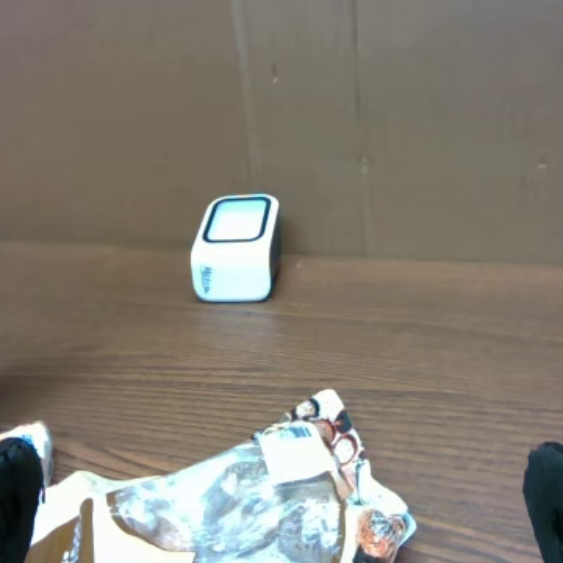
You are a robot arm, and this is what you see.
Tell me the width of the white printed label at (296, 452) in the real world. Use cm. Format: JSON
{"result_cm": 3.7}
